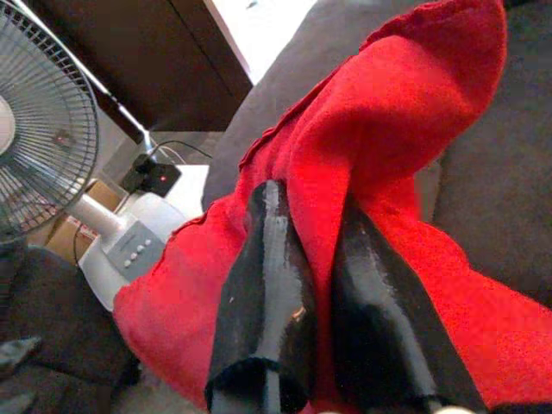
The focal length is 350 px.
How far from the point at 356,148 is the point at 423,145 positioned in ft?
0.064

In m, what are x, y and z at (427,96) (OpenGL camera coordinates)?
(0.033, 0.023, -0.074)

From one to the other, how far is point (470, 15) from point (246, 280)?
73 mm

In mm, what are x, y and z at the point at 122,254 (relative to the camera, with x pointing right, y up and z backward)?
(-333, -114, -752)

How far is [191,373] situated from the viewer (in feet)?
0.346

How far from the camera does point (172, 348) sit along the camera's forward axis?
0.112 meters

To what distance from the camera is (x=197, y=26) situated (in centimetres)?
108.5

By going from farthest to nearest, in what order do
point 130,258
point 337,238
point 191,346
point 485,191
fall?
1. point 130,258
2. point 485,191
3. point 191,346
4. point 337,238

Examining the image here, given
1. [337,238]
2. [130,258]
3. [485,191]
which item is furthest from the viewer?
[130,258]

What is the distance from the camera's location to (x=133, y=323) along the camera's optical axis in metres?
0.126

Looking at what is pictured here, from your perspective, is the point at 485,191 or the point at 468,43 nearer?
the point at 468,43

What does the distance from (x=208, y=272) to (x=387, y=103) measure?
0.079 m

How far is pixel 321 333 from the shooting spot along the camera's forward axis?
0.064 meters

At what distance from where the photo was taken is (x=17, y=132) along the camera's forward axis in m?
0.448

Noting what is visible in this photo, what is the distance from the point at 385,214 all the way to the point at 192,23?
3.851 feet

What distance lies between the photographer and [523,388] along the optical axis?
69 millimetres

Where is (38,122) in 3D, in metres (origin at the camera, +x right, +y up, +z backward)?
(-0.323, 0.109, -0.469)

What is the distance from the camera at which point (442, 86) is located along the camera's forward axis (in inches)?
2.97

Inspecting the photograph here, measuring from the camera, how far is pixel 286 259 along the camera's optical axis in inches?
2.37

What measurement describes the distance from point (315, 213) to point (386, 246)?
15 millimetres

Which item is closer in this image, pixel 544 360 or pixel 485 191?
pixel 544 360
